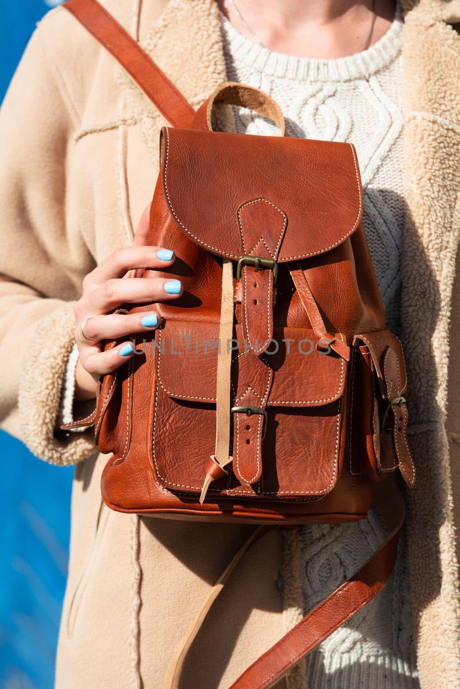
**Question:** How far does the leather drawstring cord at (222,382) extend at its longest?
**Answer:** My estimate is 165 millimetres.

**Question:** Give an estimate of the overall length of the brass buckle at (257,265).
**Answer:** 28 millimetres.

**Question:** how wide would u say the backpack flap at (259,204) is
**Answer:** I'd estimate 145 millimetres.

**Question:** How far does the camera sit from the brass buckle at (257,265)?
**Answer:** 621 millimetres, roughly.

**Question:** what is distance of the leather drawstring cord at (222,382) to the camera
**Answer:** I'd estimate 607 millimetres.

